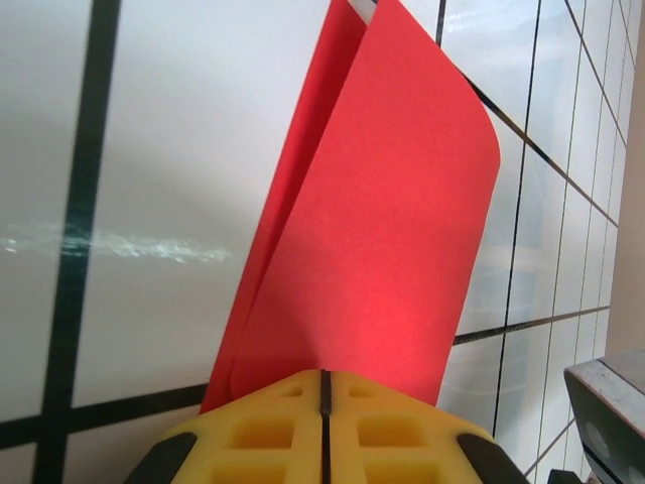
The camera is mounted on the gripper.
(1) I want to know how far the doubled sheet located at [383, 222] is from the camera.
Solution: 11.4 centimetres
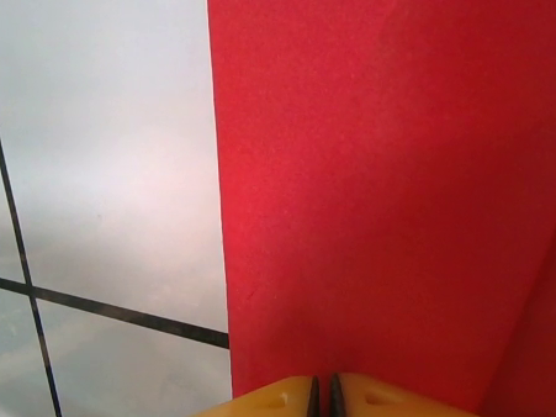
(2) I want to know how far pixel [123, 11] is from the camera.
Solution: 10.5 centimetres
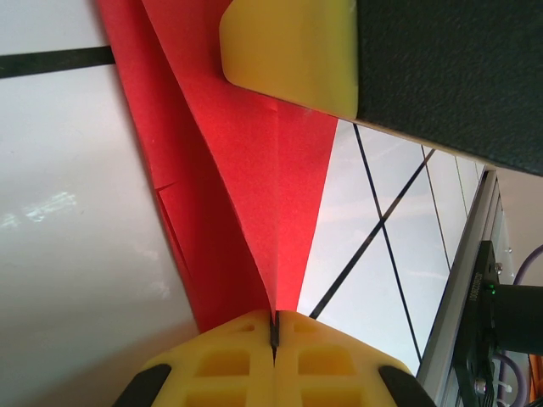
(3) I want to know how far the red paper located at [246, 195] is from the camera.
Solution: 9.7 centimetres
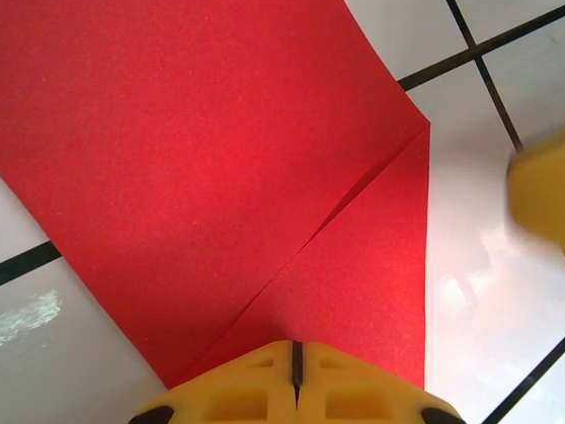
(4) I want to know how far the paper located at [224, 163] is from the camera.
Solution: 9.6 centimetres
